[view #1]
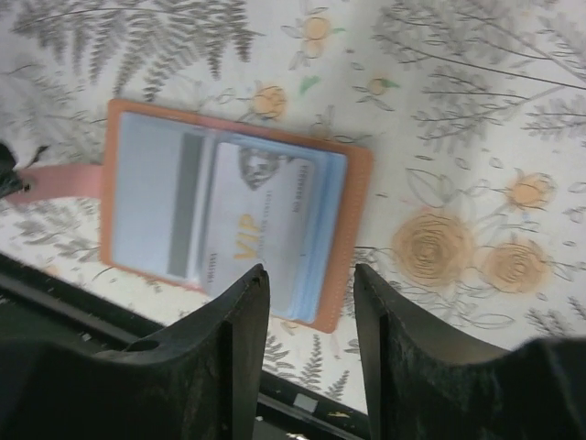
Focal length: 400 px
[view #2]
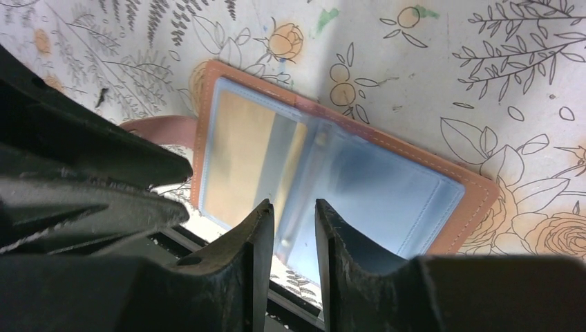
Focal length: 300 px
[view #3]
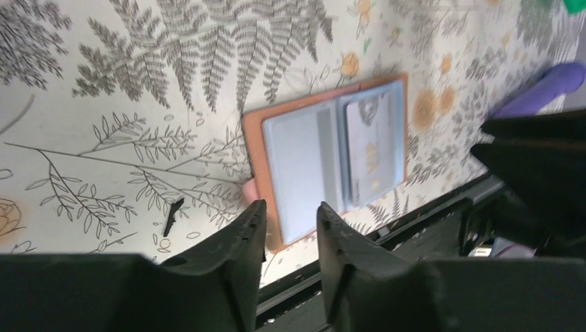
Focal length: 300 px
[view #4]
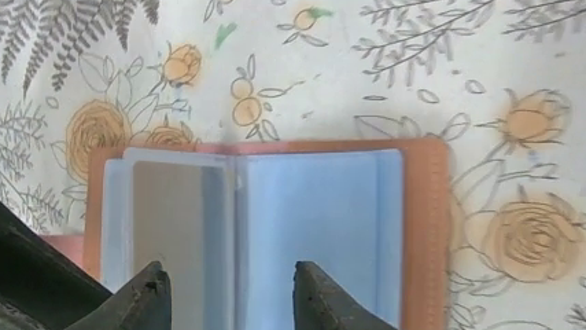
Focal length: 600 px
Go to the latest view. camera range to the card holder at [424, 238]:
8 inches
